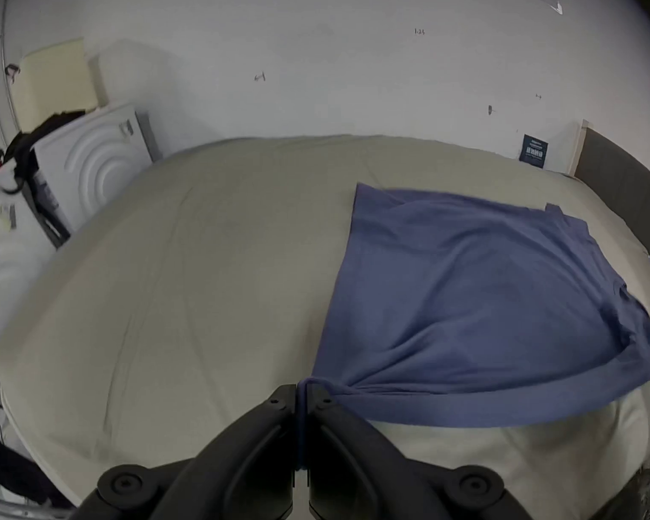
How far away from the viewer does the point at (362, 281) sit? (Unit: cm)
28.4

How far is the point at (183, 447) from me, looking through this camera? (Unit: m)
0.142

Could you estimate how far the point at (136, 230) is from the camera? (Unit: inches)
16.0

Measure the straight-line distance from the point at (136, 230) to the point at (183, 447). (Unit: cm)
44.7

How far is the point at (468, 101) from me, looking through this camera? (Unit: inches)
30.6

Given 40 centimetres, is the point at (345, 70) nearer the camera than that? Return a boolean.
False

